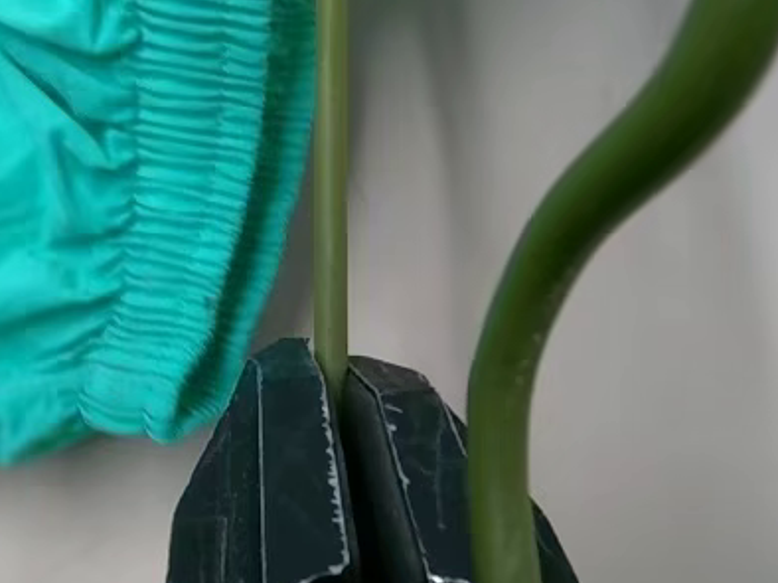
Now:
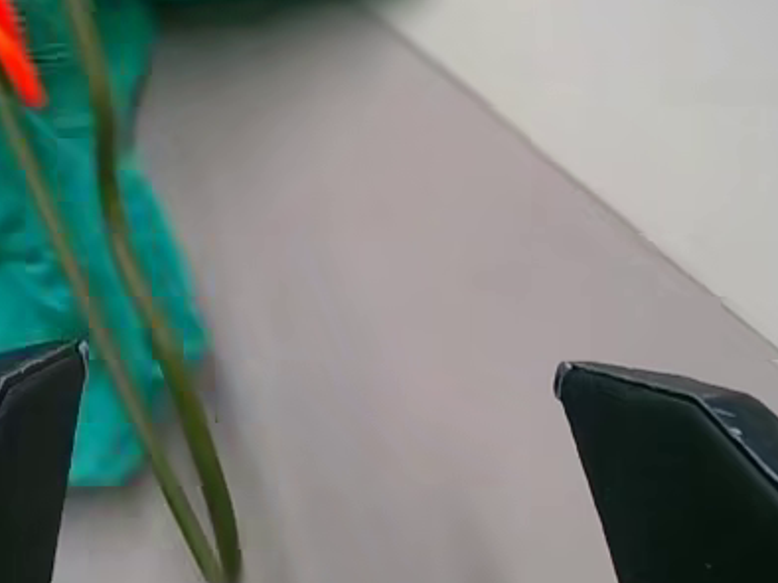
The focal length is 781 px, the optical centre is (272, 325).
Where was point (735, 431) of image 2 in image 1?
on the gripper
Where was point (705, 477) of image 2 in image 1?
on the gripper
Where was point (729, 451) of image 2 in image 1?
on the gripper
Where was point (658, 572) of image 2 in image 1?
on the gripper
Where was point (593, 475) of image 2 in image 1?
on the gripper
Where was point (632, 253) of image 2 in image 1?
out of view
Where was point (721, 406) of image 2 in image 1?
on the gripper
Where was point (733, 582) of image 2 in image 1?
on the gripper
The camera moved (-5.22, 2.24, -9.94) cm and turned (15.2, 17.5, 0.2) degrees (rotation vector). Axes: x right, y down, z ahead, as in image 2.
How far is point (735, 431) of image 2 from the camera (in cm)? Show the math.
In image 1: it moves with the camera, so can't triangulate
Depth ≈ 7.0 cm
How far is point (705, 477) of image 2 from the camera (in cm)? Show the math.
In image 1: it moves with the camera, so can't triangulate
Depth ≈ 7.2 cm
